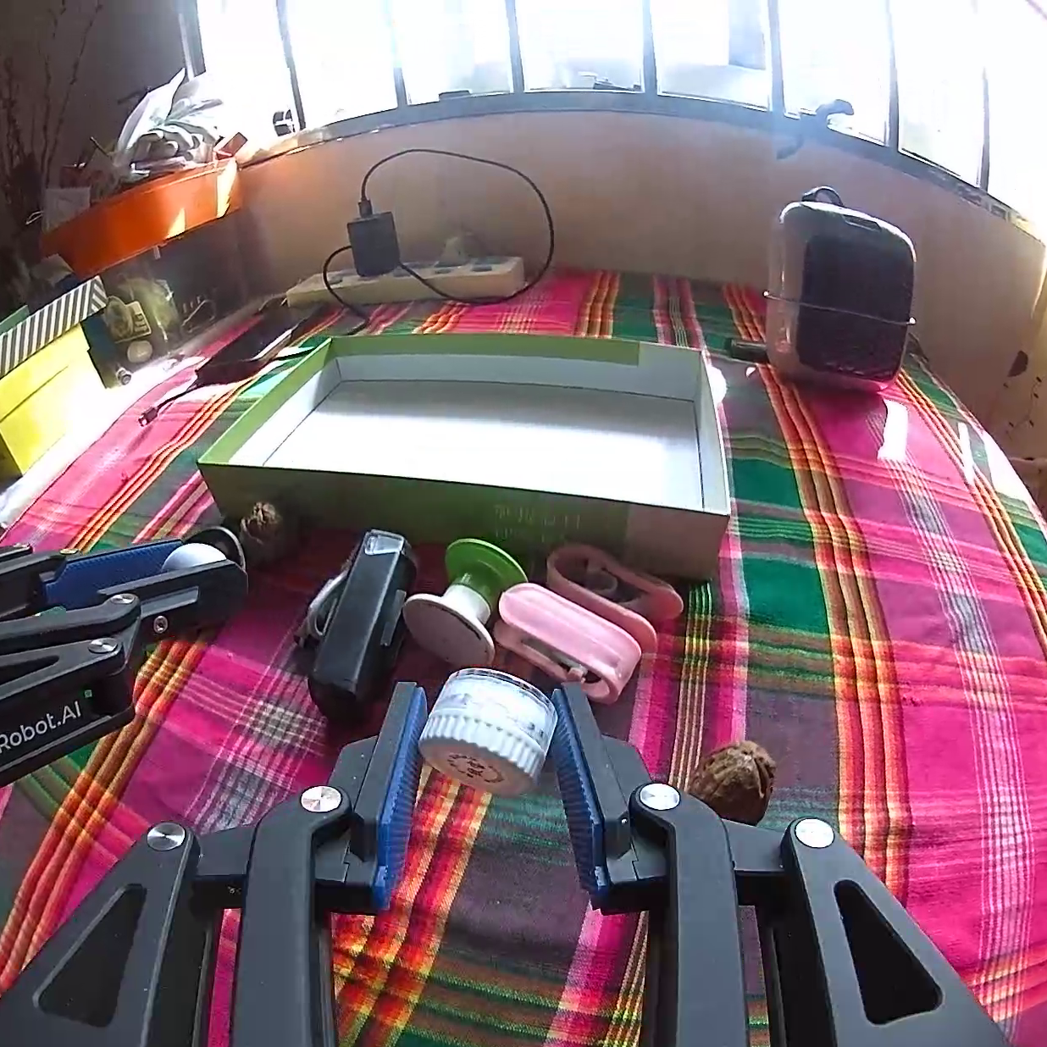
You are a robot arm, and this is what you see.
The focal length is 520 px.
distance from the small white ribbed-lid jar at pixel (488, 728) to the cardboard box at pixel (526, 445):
19 cm.
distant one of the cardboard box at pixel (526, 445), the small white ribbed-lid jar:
The cardboard box.
